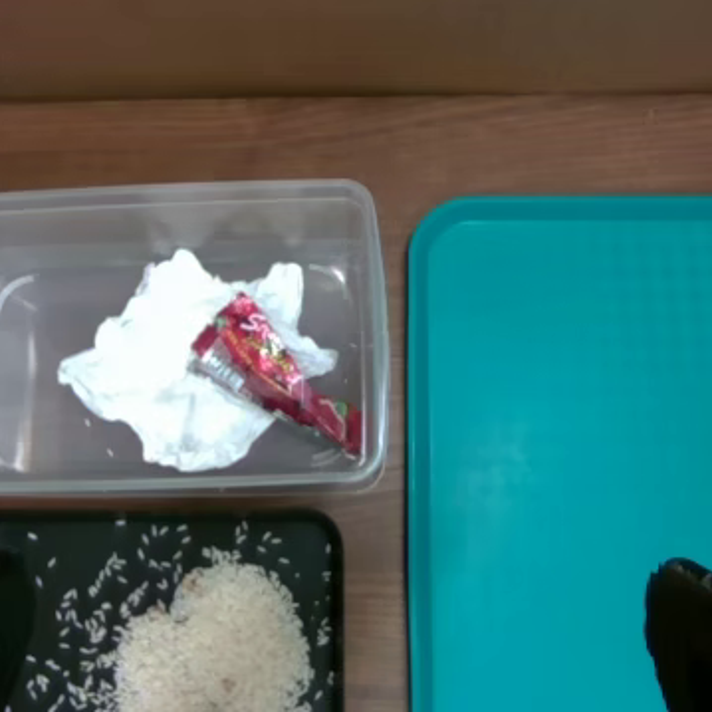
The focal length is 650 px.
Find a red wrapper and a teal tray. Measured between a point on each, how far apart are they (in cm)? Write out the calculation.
Red wrapper: pixel (246, 361), depth ≈ 42.8 cm
Teal tray: pixel (590, 471), depth ≈ 45.4 cm
Offset across the image ≈ 25.0 cm
Depth offset = 45.4 - 42.8 = 2.6 cm
Total distance = √(offset across the image² + depth offset²) = √(25.0² + 2.6²) = 25.1 cm
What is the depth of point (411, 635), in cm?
43.0
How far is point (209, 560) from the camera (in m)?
0.450
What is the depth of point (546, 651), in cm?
42.9
